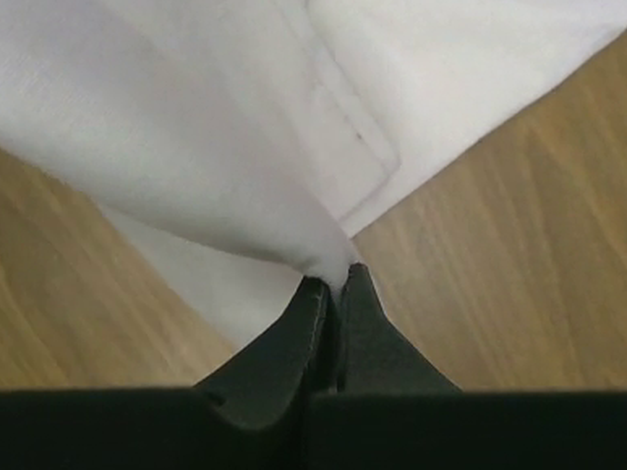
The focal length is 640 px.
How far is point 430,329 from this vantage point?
11.49 inches

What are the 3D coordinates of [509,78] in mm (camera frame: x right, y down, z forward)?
(80, -64, 252)

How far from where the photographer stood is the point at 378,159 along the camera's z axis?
0.833ft

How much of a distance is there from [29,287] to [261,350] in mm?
214

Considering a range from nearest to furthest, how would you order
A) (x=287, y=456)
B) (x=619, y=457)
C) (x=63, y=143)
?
(x=619, y=457), (x=287, y=456), (x=63, y=143)

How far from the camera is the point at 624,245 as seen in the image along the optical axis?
28.4 centimetres

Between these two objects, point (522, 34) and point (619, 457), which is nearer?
point (619, 457)

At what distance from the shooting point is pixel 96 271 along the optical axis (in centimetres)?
27.8

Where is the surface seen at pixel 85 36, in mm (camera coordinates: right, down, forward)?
(-48, -42, 136)

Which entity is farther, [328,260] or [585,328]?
[585,328]

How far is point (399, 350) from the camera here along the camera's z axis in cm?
9.4

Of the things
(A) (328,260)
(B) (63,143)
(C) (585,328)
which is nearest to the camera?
(B) (63,143)

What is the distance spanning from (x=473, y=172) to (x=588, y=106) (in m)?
0.06

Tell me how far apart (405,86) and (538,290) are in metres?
0.12

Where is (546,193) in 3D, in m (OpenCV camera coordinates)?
(0.104, -0.018, 0.276)

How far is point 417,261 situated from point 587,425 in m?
0.25

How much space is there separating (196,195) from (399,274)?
0.17 meters

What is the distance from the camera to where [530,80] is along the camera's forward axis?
0.25 m

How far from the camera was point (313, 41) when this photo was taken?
0.24 meters

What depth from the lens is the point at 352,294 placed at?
0.12 m

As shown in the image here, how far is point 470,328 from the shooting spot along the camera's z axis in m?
0.29

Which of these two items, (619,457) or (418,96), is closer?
(619,457)
